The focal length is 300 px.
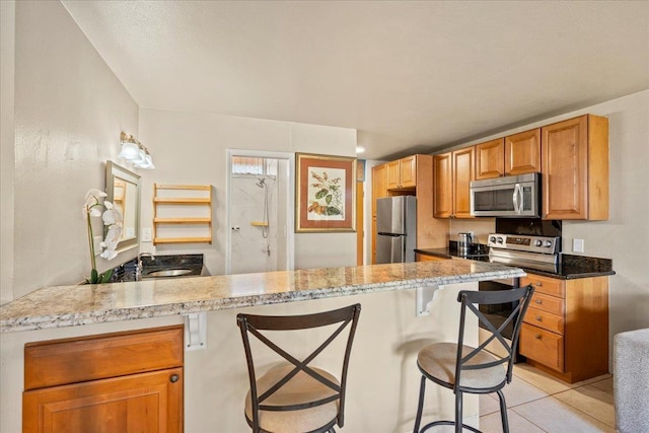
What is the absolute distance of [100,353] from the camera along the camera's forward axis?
1.09 m

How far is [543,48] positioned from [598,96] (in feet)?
4.22

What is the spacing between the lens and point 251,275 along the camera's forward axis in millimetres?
1501

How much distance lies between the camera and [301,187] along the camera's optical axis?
3279mm

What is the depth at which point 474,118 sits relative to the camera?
308 cm

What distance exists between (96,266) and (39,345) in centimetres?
93

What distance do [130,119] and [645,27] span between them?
3.52 meters

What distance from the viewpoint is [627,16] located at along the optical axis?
1501 millimetres

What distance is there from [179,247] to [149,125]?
1.21m

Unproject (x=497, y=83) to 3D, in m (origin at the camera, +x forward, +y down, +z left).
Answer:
(2.26, -1.01, -1.32)

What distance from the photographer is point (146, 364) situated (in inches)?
45.0

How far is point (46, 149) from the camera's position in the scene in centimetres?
131

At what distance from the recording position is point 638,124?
246 centimetres

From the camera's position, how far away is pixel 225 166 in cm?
302

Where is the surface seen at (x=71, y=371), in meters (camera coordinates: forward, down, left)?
(1.06, 0.56, 0.91)

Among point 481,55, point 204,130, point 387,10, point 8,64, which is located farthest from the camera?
point 204,130

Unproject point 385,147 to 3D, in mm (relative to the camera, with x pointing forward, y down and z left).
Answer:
(4355, -1015, -903)

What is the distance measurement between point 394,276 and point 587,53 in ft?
6.18

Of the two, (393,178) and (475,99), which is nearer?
(475,99)

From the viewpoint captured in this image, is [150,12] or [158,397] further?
[150,12]

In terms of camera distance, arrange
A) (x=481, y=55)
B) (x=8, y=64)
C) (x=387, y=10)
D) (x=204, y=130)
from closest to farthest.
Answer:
(x=8, y=64), (x=387, y=10), (x=481, y=55), (x=204, y=130)

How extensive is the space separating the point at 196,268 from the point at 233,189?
136cm
